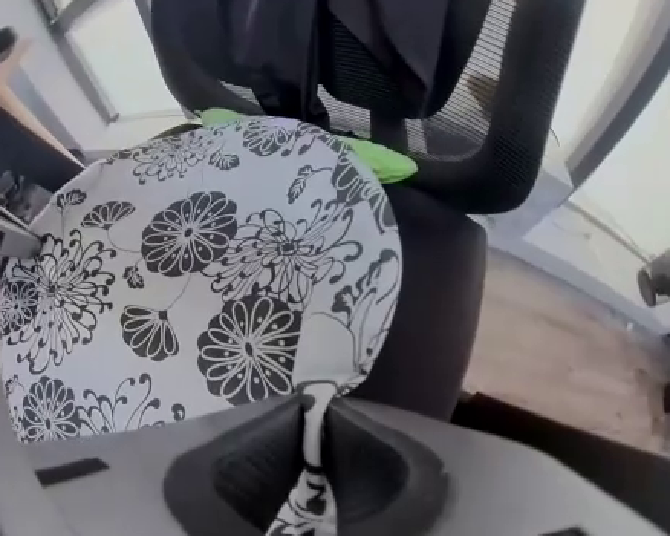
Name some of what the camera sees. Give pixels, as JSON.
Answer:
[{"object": "backrest", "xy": [540, 74]}]

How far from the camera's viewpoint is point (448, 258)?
0.184 m

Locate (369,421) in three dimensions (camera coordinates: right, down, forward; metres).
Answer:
(0.014, 0.056, 0.075)

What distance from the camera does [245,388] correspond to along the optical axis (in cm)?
11.7

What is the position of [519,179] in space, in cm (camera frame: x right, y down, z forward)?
(15.2, -7.3, 16.0)

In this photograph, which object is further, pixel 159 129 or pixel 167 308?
pixel 159 129

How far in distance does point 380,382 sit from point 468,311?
92 mm

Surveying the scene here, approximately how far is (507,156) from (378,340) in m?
0.170

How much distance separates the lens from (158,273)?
0.157 meters

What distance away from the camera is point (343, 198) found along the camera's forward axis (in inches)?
5.65

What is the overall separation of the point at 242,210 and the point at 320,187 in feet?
0.232

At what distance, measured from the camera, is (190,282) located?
0.154 metres

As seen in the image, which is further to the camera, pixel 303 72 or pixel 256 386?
pixel 303 72

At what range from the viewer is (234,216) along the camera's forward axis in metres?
0.177

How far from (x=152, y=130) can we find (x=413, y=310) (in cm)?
141.2

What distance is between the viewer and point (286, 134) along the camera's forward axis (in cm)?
17.4

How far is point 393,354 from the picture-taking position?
140 mm
